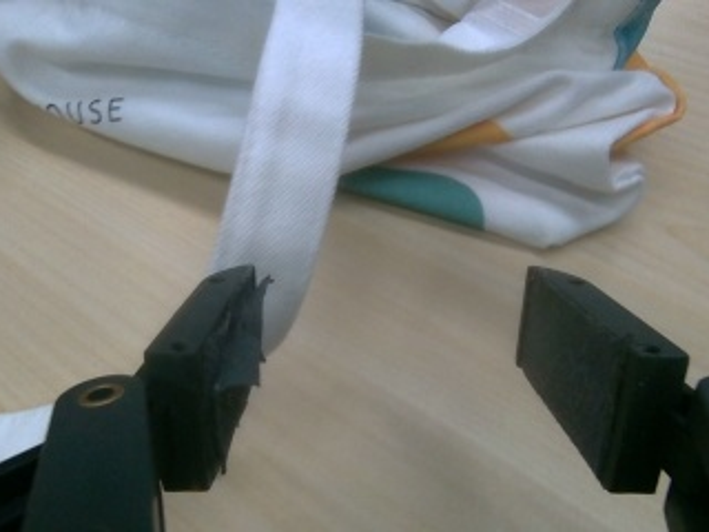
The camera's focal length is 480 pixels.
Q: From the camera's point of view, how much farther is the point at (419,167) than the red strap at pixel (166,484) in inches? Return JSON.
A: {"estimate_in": null}
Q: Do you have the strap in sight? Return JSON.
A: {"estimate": true}
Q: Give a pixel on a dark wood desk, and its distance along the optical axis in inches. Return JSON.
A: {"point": null, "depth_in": null}
